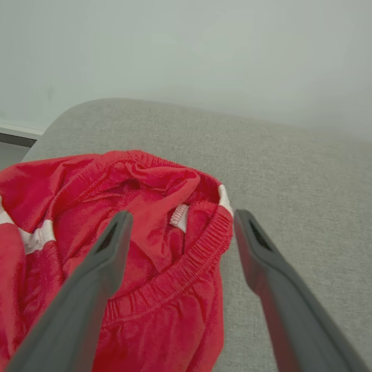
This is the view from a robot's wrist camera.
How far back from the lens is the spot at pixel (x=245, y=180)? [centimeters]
Roughly 24.4 cm
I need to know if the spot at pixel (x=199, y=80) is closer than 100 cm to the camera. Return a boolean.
True
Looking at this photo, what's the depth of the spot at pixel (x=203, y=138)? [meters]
Roughly 0.283 m
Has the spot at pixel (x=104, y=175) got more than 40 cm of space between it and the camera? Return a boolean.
False
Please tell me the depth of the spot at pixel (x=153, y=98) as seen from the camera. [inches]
Roughly 20.5 in
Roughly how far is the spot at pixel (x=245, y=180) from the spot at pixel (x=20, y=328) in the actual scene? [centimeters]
Roughly 20.6 cm
